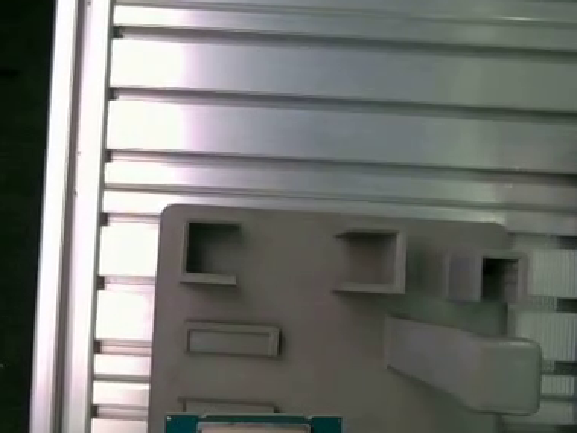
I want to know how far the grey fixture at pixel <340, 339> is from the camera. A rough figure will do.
around 37 centimetres
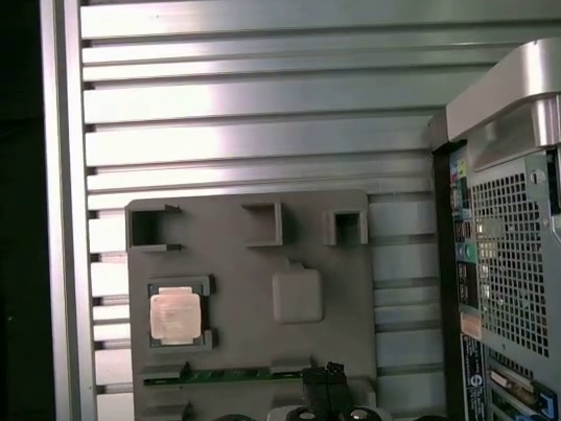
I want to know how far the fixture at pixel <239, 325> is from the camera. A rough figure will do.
around 37 centimetres
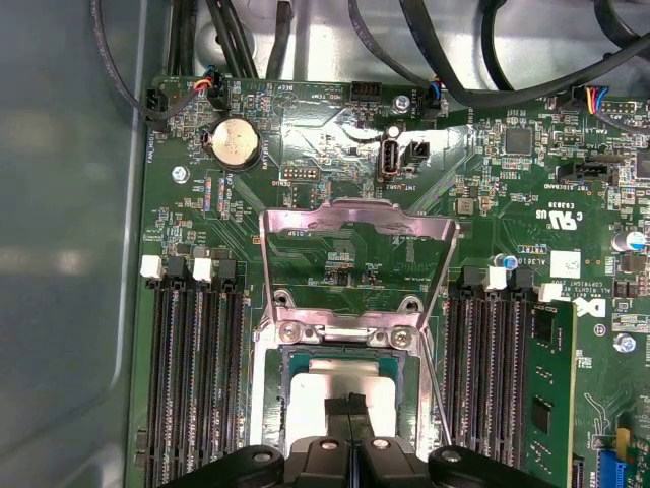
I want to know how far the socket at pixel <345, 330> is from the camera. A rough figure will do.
around 17 centimetres
